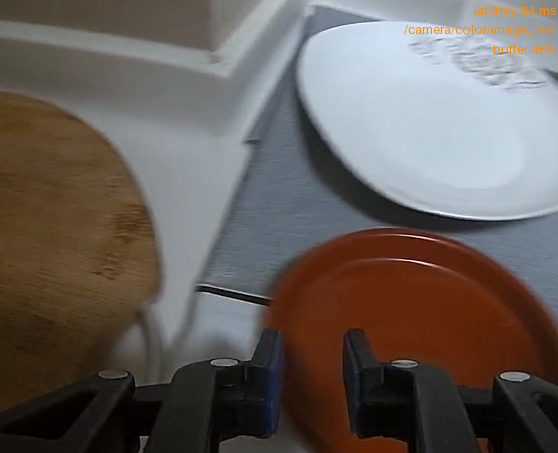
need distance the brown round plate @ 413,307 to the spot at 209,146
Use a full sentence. The spot at 209,146 lies at a distance from the brown round plate @ 413,307 of about 17.6 centimeters.
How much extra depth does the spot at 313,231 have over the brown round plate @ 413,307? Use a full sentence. Behind the brown round plate @ 413,307, at a greater camera distance, sits the spot at 313,231, by 4.2 centimeters.
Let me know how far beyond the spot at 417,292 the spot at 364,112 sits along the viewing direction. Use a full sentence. The additional distance from the camera to the spot at 364,112, beyond the spot at 417,292, is 8.0 centimeters.
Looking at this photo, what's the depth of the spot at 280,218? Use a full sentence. From the look of it, the spot at 280,218 is 31.2 centimeters from the camera.
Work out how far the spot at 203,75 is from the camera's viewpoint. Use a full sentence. The estimated depth of the spot at 203,75 from the camera is 35.0 centimeters.
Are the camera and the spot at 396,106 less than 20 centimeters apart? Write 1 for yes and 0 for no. 0
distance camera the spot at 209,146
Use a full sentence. From the look of it, the spot at 209,146 is 34.9 centimeters from the camera.
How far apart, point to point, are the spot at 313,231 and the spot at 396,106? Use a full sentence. The straight-line distance between the spot at 313,231 and the spot at 396,106 is 12.6 centimeters.
